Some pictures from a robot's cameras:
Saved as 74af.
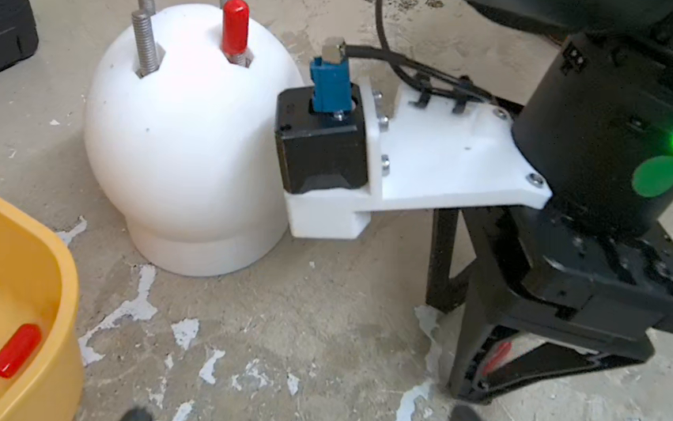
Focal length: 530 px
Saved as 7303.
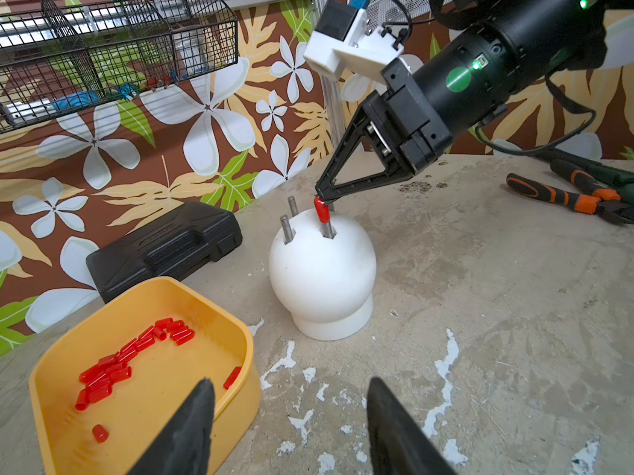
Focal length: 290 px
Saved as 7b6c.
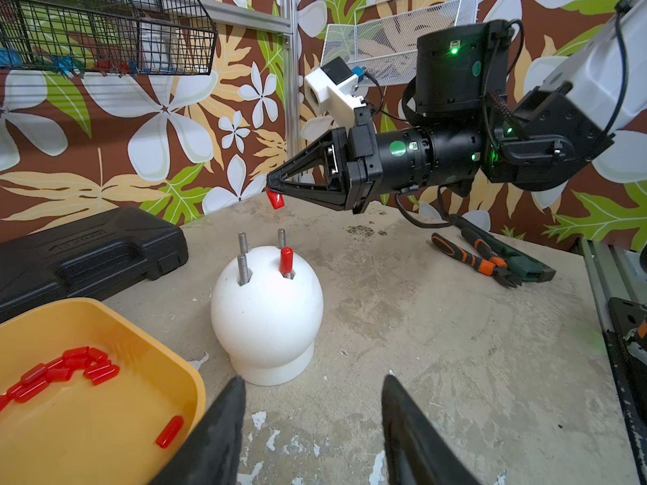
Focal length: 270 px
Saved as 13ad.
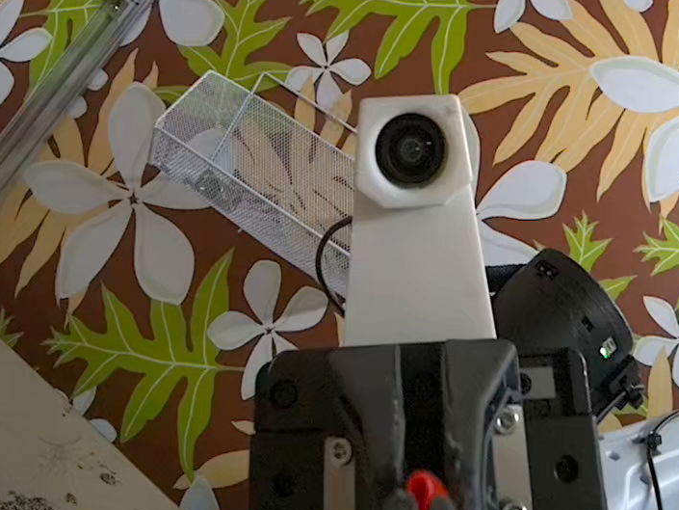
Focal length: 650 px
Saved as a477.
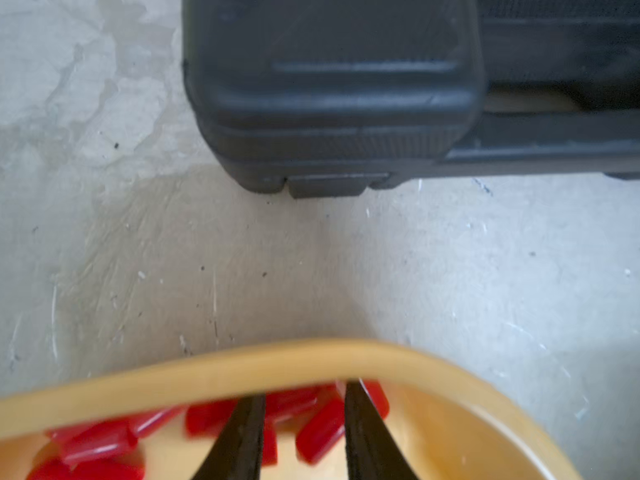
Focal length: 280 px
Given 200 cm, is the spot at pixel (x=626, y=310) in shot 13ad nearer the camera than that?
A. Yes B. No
A
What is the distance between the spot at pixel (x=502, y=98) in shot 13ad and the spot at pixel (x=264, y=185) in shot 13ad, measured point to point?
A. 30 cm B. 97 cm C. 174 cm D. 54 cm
A
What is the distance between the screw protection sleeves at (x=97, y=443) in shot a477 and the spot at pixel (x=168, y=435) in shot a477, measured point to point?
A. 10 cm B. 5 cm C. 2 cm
C
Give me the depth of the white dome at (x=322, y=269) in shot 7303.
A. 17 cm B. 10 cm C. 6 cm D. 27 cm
D
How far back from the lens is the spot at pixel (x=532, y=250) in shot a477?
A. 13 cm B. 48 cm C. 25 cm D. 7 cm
A
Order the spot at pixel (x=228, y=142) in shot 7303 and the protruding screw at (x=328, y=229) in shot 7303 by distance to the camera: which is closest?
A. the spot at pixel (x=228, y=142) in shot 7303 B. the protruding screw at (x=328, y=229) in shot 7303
B
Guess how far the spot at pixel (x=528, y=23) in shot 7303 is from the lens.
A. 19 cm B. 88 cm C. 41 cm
A
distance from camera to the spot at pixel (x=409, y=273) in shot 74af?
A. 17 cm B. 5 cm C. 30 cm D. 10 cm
C
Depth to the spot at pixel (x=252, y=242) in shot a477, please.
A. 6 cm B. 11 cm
B
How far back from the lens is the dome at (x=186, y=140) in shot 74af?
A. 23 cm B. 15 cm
A
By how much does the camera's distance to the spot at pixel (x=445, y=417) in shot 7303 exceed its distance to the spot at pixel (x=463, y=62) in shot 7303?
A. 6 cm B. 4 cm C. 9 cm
B
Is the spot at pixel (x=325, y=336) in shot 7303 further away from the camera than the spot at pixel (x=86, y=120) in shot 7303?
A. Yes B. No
B
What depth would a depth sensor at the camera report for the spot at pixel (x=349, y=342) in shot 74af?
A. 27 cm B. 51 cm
A
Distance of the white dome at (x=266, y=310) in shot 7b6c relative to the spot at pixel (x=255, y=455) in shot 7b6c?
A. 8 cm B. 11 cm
B
